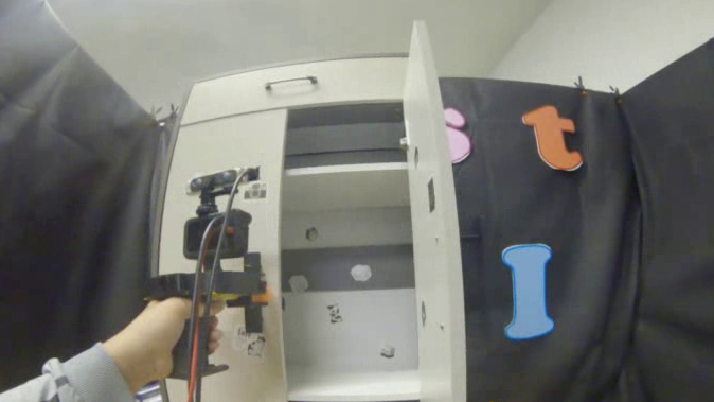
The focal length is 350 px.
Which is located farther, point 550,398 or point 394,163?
point 550,398

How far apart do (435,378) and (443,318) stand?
0.356 feet

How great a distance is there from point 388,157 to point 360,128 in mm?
173

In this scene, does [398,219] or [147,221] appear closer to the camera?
[398,219]

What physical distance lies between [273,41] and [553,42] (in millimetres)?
1733

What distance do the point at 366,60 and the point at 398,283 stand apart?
1.995 feet

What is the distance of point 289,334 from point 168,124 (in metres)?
1.054

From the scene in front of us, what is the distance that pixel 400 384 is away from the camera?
531 mm

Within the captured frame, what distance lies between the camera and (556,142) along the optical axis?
0.991 m

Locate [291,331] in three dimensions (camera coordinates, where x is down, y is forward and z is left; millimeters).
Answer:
(370, 800, 174)

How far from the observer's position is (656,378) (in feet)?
1.943

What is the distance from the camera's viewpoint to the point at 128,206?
99.9 centimetres

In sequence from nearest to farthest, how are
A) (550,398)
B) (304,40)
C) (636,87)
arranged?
(550,398), (636,87), (304,40)

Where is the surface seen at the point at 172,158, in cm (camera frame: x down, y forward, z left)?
(-11.8, 63.3, 38.1)

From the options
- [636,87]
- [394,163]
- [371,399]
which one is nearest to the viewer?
[371,399]

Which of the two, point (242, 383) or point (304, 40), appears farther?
point (304, 40)

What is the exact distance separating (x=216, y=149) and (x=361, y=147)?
0.386m

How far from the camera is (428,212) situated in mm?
385

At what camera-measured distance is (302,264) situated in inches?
33.85

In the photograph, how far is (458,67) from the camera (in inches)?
97.80

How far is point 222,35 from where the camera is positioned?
1899mm

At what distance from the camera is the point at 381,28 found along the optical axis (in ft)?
6.664

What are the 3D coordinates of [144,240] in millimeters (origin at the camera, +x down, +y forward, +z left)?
(113, 1039, 758)
